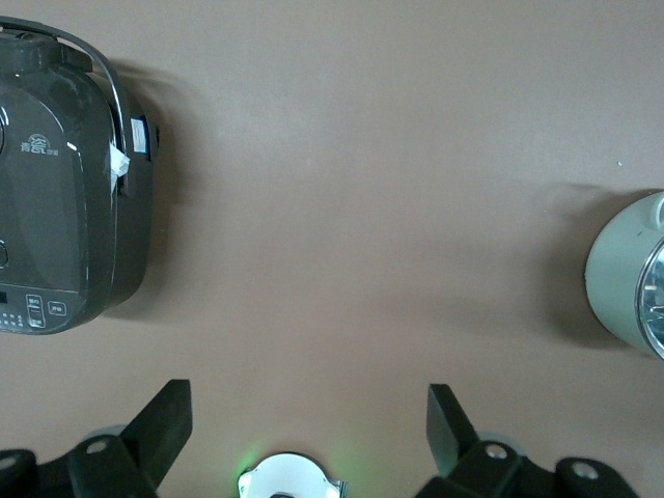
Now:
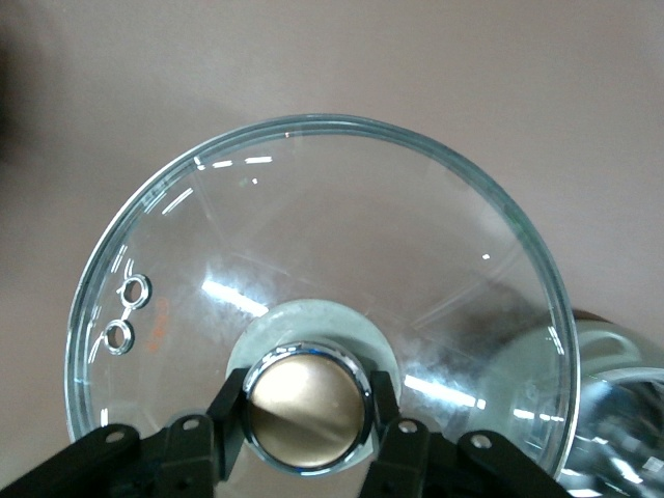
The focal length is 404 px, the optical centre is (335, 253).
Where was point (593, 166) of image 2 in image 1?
[632, 69]
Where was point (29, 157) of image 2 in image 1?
[204, 198]
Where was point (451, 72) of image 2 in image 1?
[502, 36]
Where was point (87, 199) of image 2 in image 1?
[253, 216]
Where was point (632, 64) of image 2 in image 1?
out of view
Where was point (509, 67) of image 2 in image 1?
[545, 18]
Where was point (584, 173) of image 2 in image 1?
[626, 77]
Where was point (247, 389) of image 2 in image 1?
moved
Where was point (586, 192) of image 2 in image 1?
[632, 91]
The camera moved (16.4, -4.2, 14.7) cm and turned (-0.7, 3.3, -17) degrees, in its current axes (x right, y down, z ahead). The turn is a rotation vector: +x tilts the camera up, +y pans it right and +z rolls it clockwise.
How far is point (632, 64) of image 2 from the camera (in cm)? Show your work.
Match in image 1: out of view, so can't triangulate
Depth by eye ≈ 43.8 cm
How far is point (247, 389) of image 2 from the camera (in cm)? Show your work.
Match in image 1: it moved, so can't triangulate
Depth by eye ≈ 13.8 cm
